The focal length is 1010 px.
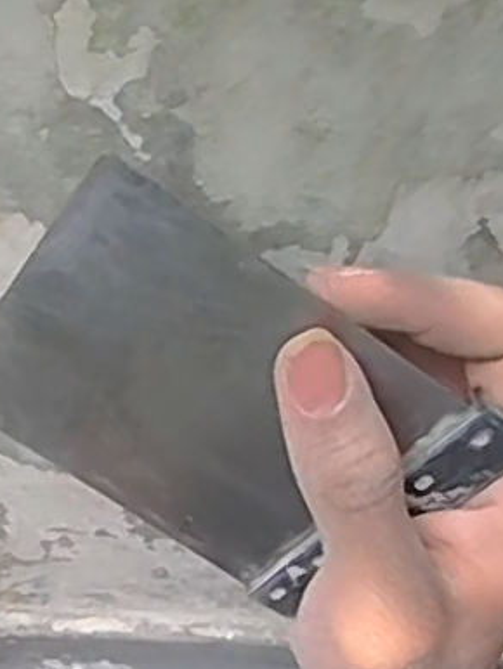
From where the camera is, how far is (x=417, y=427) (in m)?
0.21

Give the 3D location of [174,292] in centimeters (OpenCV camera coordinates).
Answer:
(-1.6, -0.9, 20.3)

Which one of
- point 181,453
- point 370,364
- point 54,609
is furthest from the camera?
point 54,609

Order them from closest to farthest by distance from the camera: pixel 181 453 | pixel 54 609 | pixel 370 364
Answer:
1. pixel 370 364
2. pixel 181 453
3. pixel 54 609

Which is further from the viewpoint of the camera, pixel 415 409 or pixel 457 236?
pixel 457 236

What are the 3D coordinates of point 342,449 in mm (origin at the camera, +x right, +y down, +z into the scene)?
(18, 23, 200)

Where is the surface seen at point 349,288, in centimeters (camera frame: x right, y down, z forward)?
(1.9, -0.9, 19.7)

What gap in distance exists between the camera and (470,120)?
21.8cm

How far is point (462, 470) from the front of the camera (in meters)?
0.22

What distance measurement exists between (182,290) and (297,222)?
45 millimetres

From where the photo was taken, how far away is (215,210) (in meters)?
0.23

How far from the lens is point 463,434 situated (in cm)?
21.0

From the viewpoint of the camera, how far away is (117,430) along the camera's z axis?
228 millimetres

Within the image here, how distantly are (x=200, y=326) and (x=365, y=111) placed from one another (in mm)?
57

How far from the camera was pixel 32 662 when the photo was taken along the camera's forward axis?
1.198 ft

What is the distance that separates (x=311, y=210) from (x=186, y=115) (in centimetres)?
3.9

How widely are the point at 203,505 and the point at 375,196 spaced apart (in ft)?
0.27

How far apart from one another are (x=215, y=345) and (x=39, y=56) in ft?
0.23

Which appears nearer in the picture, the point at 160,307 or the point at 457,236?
the point at 160,307

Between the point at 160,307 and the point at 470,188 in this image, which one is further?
the point at 470,188

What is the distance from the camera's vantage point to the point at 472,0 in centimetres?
20.0

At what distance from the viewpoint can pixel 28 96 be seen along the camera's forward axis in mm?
208

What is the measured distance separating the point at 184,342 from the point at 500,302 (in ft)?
0.21
